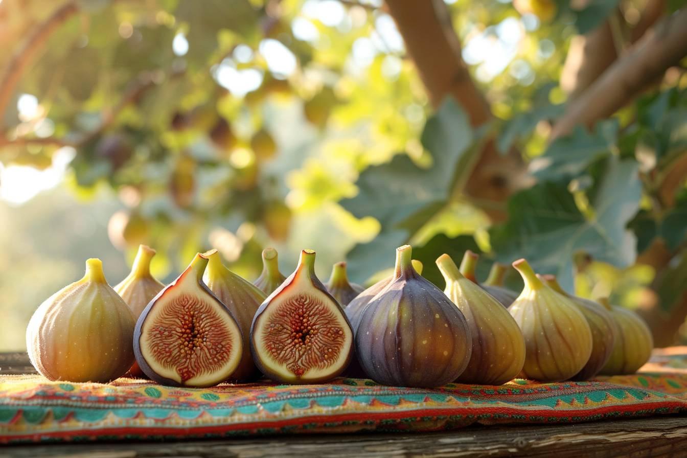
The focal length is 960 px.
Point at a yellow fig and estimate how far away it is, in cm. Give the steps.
Pixel: (484, 329)
Edge pixels: (445, 254), (507, 380)
Span in the image = √((507 - 445)² + (380 - 254)²) = 140 px
Actual span ≈ 6.4 cm
Depth = focal length · actual span / span in the image = 960 · 6.4 / 140 = 43.9 cm
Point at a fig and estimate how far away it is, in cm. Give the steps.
Pixel: (411, 331)
Edge pixels: (396, 249), (428, 386)
Span in the image = √((428 - 396)² + (386 - 249)²) = 141 px
Actual span ≈ 5.9 cm
Depth = focal length · actual span / span in the image = 960 · 5.9 / 141 = 40.2 cm
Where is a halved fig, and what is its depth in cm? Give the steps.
Pixel: (188, 334)
Edge pixels: (185, 386), (197, 254)
Span in the image = √((197 - 185)² + (386 - 254)²) = 133 px
Actual span ≈ 5.7 cm
Depth = focal length · actual span / span in the image = 960 · 5.7 / 133 = 41.1 cm
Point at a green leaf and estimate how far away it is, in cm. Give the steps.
Pixel: (408, 189)
Edge pixels: (350, 270), (463, 111)
Span in the image = √((463 - 350)² + (270 - 111)²) = 195 px
Actual span ≈ 17.0 cm
Depth = focal length · actual span / span in the image = 960 · 17.0 / 195 = 83.7 cm
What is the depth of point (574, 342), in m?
0.459
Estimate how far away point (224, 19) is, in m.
0.769
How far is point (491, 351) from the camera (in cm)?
42.6
